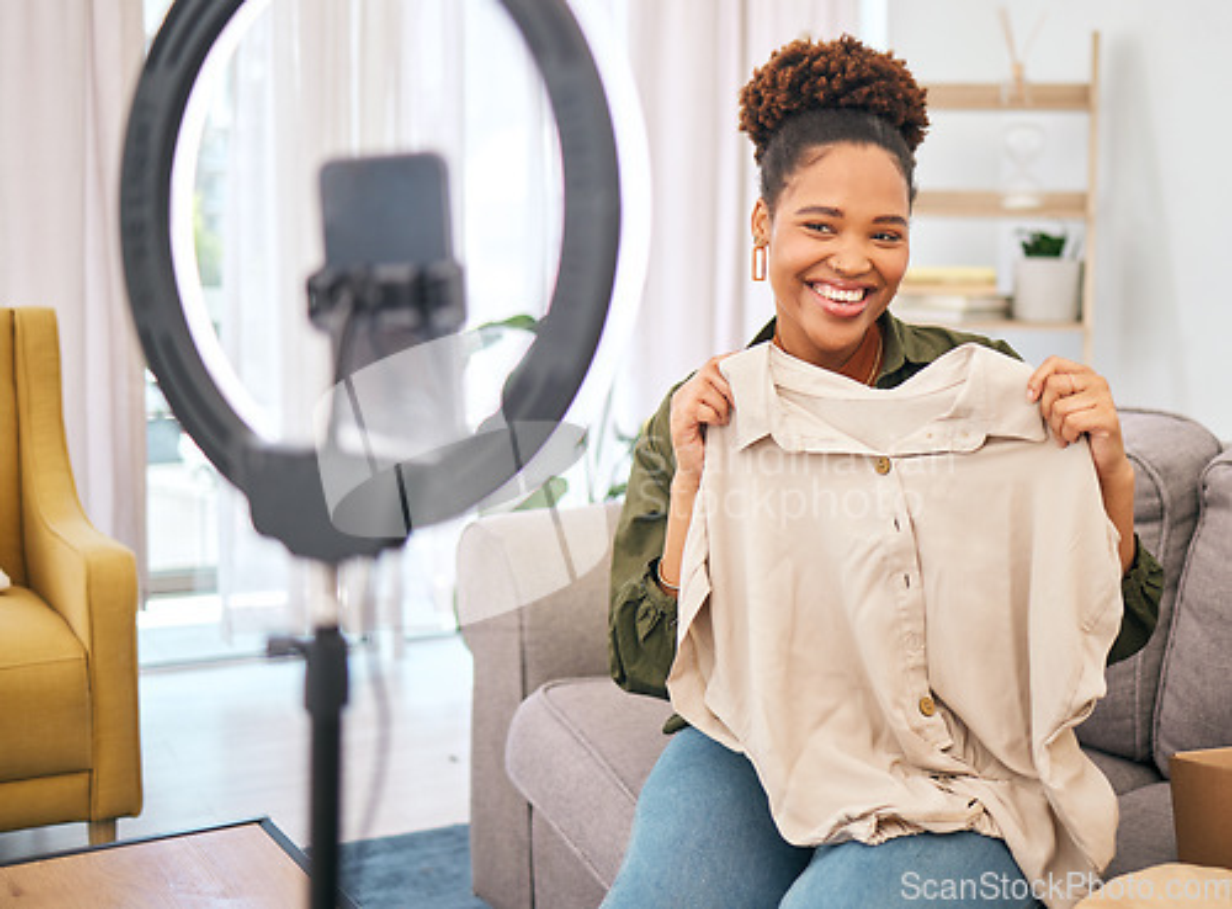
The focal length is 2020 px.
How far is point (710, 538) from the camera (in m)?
2.18
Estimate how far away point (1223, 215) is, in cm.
416.2
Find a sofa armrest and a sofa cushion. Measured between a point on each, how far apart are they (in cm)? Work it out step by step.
Sofa armrest: pixel (518, 656), depth ≈ 296.9 cm
Sofa cushion: pixel (1169, 543), depth ≈ 260.8 cm
Difference in the image plane ≈ 87.7 cm
Depth difference = 296.9 - 260.8 = 36.1 cm
Total distance = sqrt(difference in the image plane^2 + depth difference^2) = sqrt(87.7^2 + 36.1^2) = 94.8 cm
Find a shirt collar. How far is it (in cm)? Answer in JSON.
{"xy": [947, 373], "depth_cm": 215.3}
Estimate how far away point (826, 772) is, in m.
2.11
